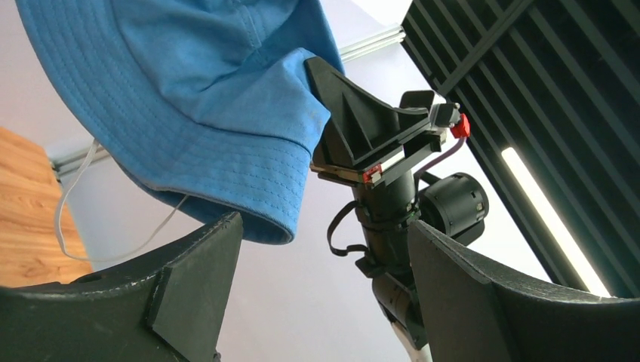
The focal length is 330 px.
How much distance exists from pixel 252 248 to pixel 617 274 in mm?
2507

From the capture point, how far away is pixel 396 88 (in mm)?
930

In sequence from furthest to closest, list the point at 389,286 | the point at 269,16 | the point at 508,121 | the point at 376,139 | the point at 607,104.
the point at 508,121, the point at 607,104, the point at 389,286, the point at 376,139, the point at 269,16

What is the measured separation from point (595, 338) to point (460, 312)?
1.67 inches

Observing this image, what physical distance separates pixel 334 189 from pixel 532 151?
2.025m

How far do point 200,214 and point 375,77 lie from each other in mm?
847

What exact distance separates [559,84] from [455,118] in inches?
78.67

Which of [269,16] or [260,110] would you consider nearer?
[260,110]

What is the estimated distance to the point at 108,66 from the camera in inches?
7.24

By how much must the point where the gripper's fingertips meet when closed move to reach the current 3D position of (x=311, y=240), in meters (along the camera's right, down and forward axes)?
(-0.034, 0.119, 0.642)

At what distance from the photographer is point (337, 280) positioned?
77.9cm

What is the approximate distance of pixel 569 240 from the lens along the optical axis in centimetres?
229.9

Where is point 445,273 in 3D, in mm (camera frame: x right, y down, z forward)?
(37, 28, 101)

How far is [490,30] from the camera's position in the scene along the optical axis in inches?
77.46

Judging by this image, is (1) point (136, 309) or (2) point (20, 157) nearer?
(1) point (136, 309)

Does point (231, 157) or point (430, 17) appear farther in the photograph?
point (430, 17)

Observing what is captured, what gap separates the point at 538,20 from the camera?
171.5cm

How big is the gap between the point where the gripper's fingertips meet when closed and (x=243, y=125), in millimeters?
75

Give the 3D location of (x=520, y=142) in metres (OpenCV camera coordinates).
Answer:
(1.384, -0.294, 2.297)

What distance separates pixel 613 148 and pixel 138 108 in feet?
7.592

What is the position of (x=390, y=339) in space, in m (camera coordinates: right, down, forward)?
(0.153, 0.367, 0.764)

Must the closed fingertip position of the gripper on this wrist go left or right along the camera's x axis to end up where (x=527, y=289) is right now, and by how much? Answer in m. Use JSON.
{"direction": "right", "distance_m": 0.046}

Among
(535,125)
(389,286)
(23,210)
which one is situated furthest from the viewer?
(535,125)

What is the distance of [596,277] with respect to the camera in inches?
88.11

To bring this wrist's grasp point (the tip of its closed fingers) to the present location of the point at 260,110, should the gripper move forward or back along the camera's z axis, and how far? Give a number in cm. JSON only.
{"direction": "forward", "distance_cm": 3.6}

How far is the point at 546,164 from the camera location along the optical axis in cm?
216.2

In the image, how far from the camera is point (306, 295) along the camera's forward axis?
760 mm
